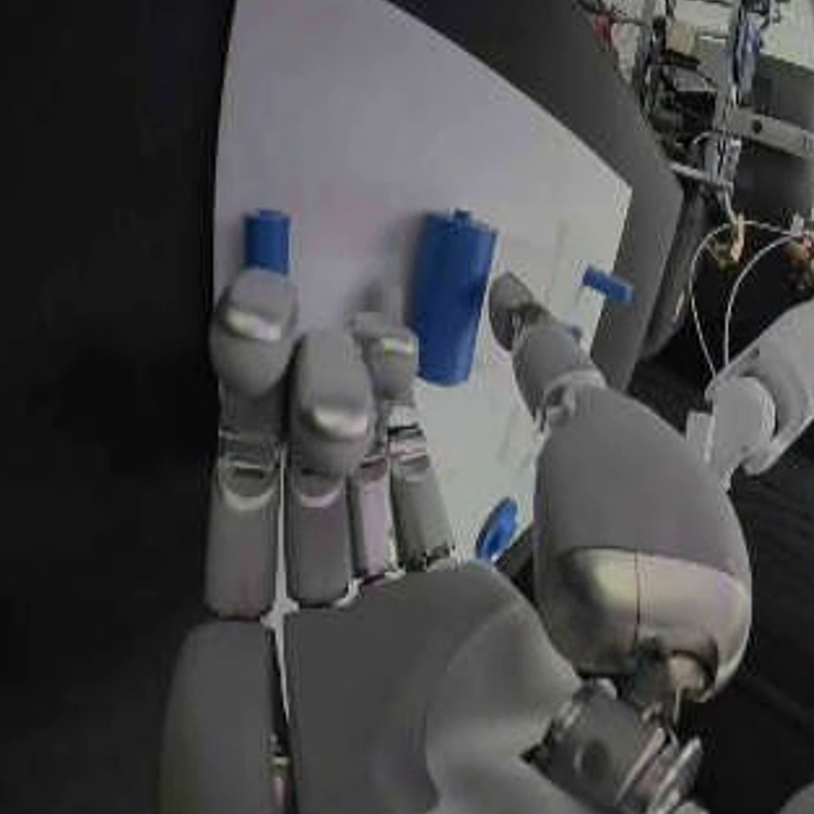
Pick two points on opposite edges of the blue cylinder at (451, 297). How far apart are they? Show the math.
Actual size: about 3.2 cm
Opposite edges: (412, 290), (481, 303)
Size in the image = sqrt((481 - 412)^2 + (303 - 290)^2) = 70 px
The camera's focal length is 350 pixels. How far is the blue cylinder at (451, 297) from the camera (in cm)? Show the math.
Depth = focal length * actual size / size in the image = 350 * 3.2 / 70 = 16.0 cm
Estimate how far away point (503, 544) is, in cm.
35.2
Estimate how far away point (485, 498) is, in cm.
31.5
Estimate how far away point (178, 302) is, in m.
0.093
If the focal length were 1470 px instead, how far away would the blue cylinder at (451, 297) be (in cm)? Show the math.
Depth = focal length * actual size / size in the image = 1470 * 3.2 / 70 = 67.2 cm
